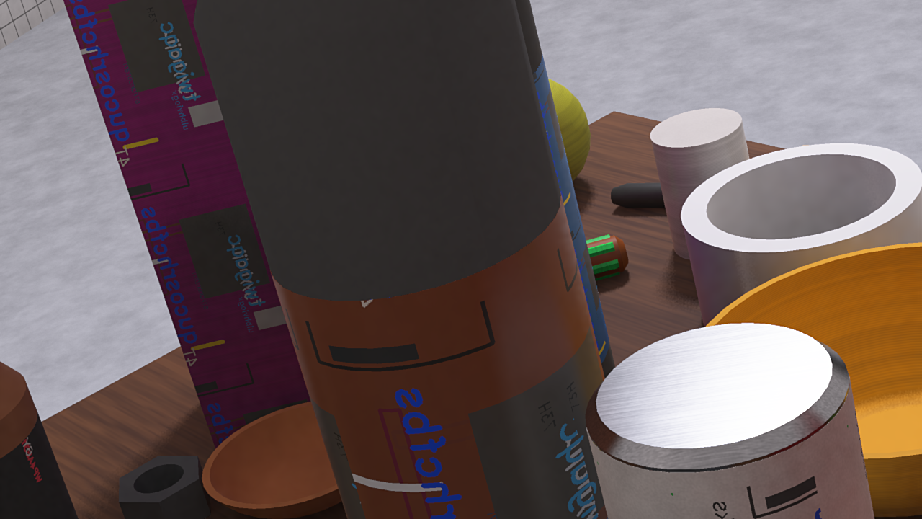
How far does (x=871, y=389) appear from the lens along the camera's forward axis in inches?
28.17

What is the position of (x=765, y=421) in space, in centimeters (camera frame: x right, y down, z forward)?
(8.1, 4.3, 51.6)

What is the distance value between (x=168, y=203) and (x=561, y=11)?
10.687 feet

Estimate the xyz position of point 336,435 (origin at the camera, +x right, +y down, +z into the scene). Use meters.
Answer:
(-0.037, 0.051, 0.571)

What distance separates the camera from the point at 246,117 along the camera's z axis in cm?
52.5

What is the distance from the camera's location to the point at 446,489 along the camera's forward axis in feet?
1.83

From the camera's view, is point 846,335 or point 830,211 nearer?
point 846,335

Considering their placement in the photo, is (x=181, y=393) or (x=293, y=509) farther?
(x=181, y=393)

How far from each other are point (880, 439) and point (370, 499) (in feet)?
0.69

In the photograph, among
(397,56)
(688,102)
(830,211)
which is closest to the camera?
(397,56)

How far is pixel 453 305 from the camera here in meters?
0.53

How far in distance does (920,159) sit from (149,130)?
92.27 inches

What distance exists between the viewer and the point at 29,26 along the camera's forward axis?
189.25 inches

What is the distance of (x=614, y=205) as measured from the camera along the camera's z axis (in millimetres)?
930

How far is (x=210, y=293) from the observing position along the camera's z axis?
2.539ft

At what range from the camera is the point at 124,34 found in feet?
2.39

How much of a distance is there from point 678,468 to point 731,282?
0.26 meters
